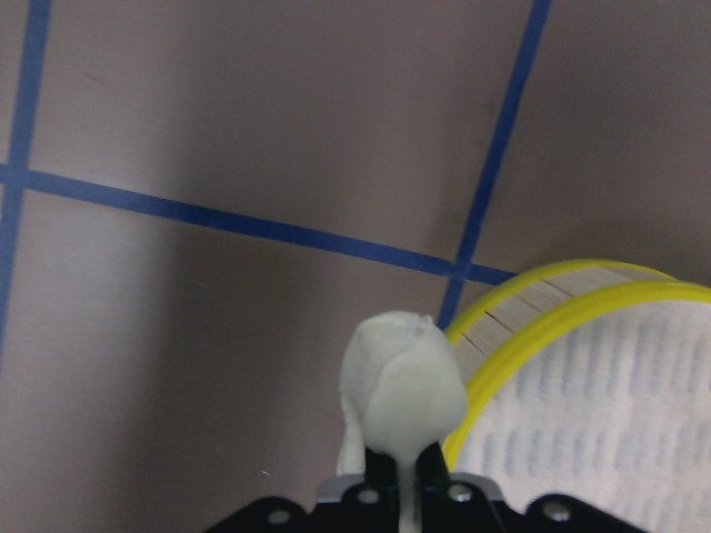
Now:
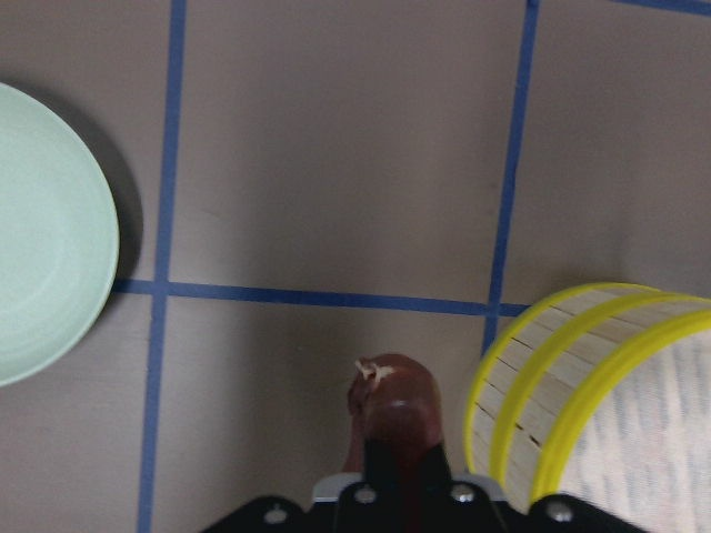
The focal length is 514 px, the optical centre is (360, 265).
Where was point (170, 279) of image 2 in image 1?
[31, 166]
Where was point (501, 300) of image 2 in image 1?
[473, 260]
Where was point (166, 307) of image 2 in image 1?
[22, 203]
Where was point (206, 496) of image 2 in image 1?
[62, 455]
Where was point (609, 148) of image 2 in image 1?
[645, 85]
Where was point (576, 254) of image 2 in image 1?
[576, 217]
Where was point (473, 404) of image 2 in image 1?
hidden
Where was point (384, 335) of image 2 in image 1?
[319, 284]
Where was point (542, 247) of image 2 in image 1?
[537, 200]
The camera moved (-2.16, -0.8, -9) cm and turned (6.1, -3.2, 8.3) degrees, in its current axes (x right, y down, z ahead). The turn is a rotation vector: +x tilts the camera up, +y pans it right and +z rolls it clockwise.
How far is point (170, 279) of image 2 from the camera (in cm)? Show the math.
Match in image 1: (31, 166)
Lens distortion: small
With the camera's turn undone = (31, 166) rotated by (-6.1, 3.2, -8.3) degrees = (67, 268)
Shift in x = 67 - 170 = -103 px
Pixels from centre = 67 - 360 = -293 px
Depth = (focal length × move right - pixels from centre × move ahead) / shift = (514 × (-2.16) - (-293) × (-9)) / (-103) = (-1110.24 - 2637) / (-103) = -3747.24 / (-103) = 36.4 cm
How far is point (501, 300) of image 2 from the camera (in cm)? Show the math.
Match in image 1: (473, 260)
Lens distortion: small
With the camera's turn undone = (473, 260) rotated by (-6.1, 3.2, -8.3) degrees = (506, 296)
Shift in x = 506 - 501 = 5 px, too small to triangulate
Estimated depth ≈ 38.9 cm
